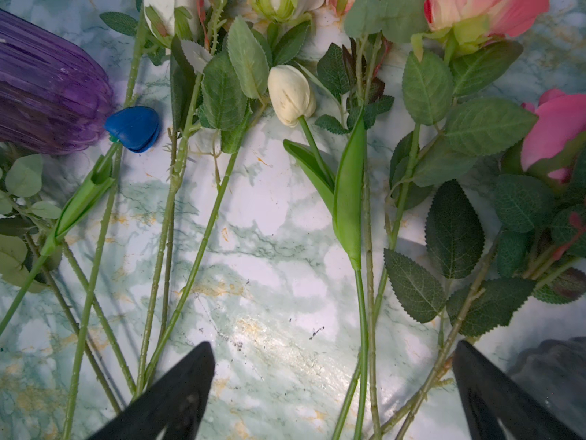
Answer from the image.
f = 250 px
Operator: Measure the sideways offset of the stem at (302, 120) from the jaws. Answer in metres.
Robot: 0.022 m left
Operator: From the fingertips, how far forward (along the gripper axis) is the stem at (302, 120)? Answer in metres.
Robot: 0.148 m
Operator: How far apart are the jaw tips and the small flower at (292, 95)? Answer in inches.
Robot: 6.7 in
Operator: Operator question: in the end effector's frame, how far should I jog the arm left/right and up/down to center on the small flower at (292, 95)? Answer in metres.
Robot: 0.028 m left; 0.080 m up
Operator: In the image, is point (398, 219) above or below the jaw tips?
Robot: above
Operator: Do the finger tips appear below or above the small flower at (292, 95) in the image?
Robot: below
